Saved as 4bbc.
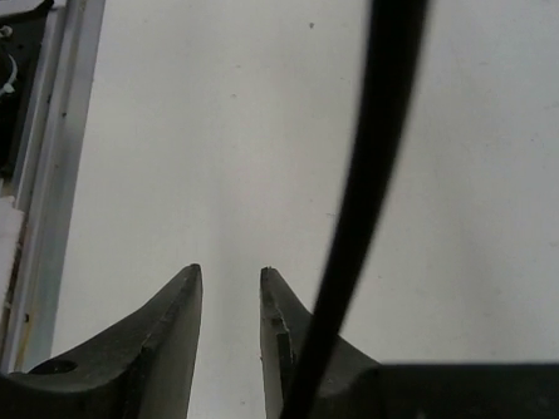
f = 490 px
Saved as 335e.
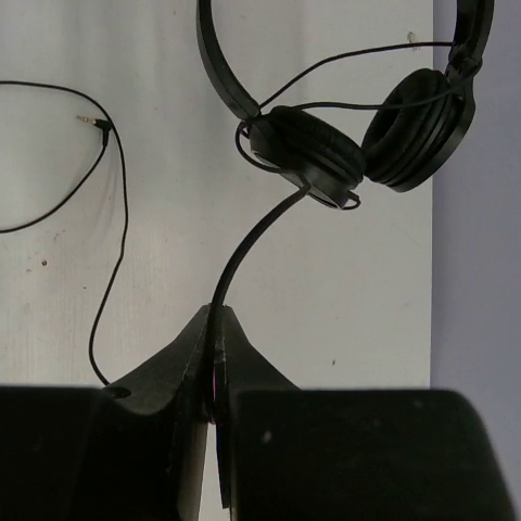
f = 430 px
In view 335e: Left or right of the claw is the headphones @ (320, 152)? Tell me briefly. Right, I think.
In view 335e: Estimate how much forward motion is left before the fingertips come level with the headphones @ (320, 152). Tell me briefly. 11.5 cm forward.
